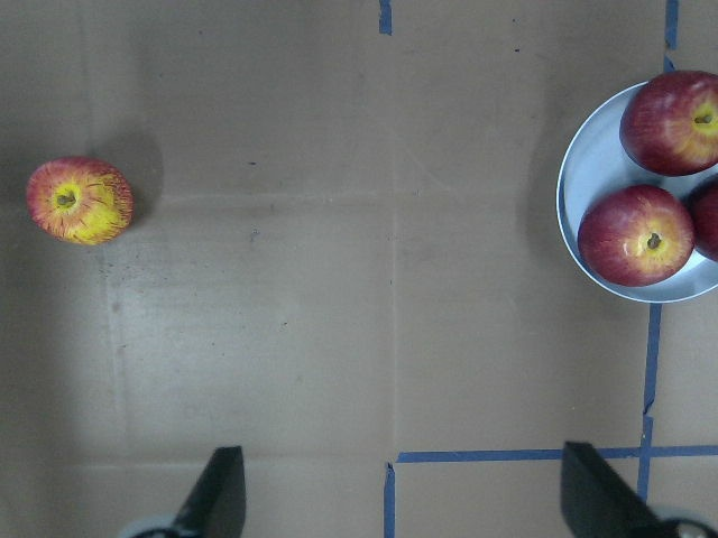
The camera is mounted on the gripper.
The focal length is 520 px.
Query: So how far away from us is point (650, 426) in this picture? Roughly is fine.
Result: Around 478 mm.
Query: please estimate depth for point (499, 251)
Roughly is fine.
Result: Around 452 mm.
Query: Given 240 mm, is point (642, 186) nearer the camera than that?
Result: No.
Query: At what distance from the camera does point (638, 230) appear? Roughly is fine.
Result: Around 380 mm.
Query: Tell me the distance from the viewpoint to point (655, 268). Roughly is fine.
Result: Around 384 mm.
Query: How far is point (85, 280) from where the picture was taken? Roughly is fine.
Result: Around 454 mm.
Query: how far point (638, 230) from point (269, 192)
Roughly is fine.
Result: Around 290 mm.
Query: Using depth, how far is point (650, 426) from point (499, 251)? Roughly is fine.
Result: Around 218 mm.
